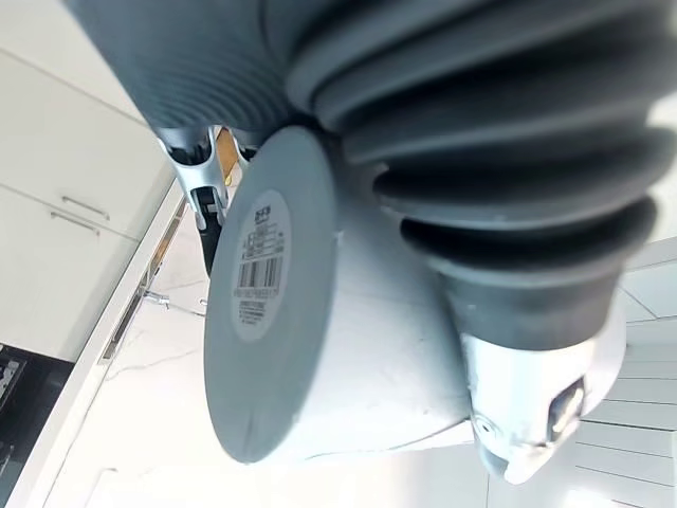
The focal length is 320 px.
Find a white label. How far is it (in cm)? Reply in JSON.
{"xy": [264, 248], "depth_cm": 8.9}
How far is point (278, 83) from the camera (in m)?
0.073
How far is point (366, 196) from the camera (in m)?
0.071
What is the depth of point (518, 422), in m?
0.076
